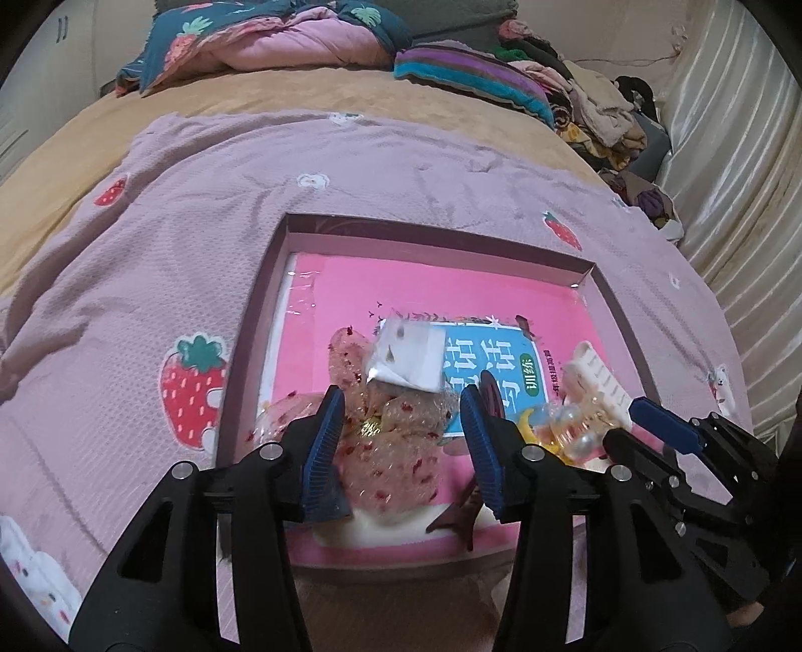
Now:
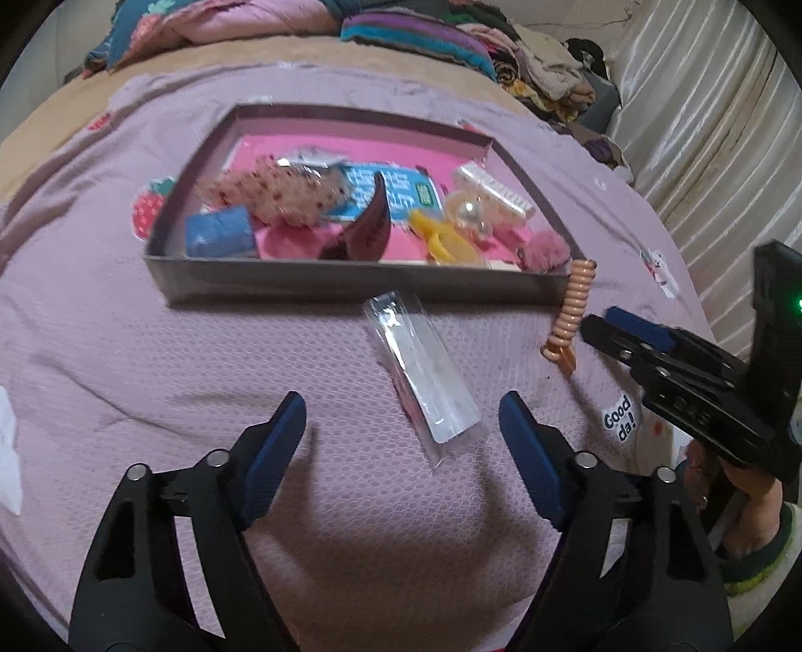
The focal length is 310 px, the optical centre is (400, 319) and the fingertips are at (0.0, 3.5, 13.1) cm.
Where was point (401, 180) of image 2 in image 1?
[504, 354]
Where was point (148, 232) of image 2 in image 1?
[189, 438]
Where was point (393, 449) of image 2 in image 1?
out of view
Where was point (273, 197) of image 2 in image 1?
[364, 447]
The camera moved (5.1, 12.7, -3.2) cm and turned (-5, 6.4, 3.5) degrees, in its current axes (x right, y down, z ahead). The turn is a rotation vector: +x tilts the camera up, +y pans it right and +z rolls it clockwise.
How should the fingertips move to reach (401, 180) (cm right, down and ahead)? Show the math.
Same point in image 1: (504, 354)
Lens distortion: too large to triangulate
Estimated depth ≈ 25.9 cm
Right of the camera ≈ 0.1 cm
Down from the camera ≈ -12.5 cm
Offset = (right, down, depth) − fingertips = (0.1, -12.5, 25.9) − (0.0, 3.5, 13.1) = (0.1, -16.0, 12.8) cm
Would the fingertips close on that exact spot? no
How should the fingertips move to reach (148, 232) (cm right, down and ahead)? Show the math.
Same point in image 1: (189, 438)
Lens distortion: too large to triangulate
Estimated depth ≈ 16.2 cm
Right of the camera ≈ -18.3 cm
Down from the camera ≈ -6.3 cm
Offset = (right, down, depth) − fingertips = (-18.3, -6.3, 16.2) − (0.0, 3.5, 13.1) = (-18.3, -9.8, 3.1) cm
Would the fingertips close on that exact spot? no
